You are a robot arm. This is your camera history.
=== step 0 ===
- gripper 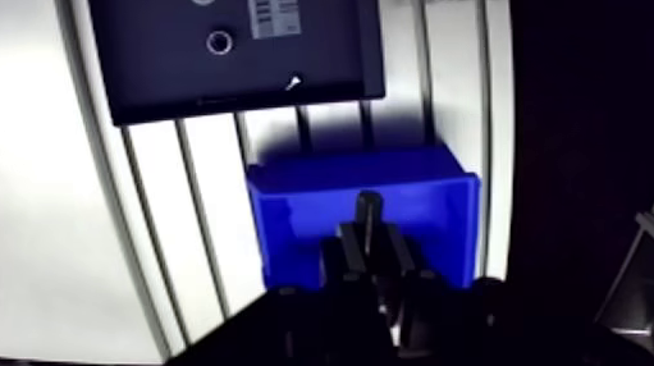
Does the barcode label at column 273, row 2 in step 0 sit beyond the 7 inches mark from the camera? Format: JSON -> {"result": true}
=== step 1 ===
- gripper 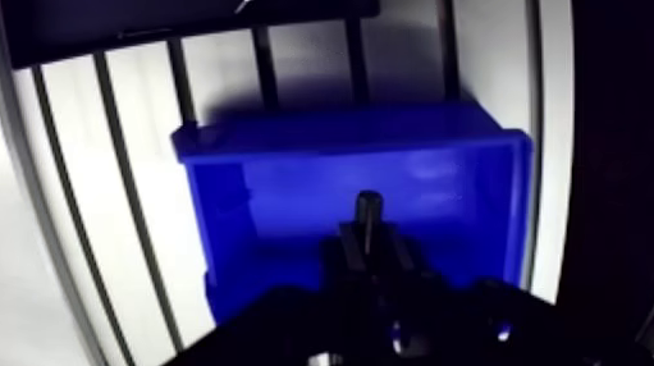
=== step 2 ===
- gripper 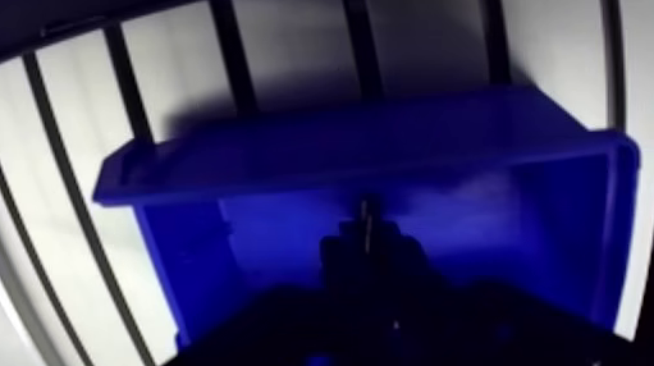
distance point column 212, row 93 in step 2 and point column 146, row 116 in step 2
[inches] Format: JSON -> {"result_in": 1.5}
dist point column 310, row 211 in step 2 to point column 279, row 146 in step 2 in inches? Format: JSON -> {"result_in": 2.4}
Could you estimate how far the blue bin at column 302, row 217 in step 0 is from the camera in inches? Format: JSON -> {"result_in": 16.5}
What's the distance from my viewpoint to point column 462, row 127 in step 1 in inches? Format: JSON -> {"result_in": 8.7}
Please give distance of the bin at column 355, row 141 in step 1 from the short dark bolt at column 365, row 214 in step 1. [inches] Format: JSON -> {"result_in": 1.8}
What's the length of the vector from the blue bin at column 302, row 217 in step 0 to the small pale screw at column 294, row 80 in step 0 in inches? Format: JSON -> {"result_in": 4.8}
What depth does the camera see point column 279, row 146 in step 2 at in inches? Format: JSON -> {"result_in": 6.0}
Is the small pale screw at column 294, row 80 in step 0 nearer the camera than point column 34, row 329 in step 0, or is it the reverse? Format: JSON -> {"result": "small pale screw at column 294, row 80 in step 0"}
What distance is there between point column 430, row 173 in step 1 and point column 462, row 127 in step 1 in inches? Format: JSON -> {"result_in": 2.4}
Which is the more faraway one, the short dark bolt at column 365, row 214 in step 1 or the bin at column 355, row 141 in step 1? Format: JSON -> {"result": "bin"}
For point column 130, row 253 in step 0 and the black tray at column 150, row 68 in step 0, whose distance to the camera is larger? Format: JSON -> {"result": "point column 130, row 253 in step 0"}
